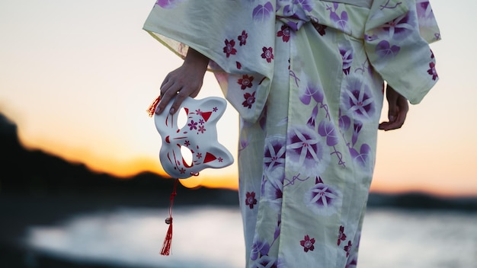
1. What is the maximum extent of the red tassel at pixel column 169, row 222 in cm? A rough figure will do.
17 centimeters
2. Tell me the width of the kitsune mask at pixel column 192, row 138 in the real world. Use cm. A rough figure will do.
17 centimeters
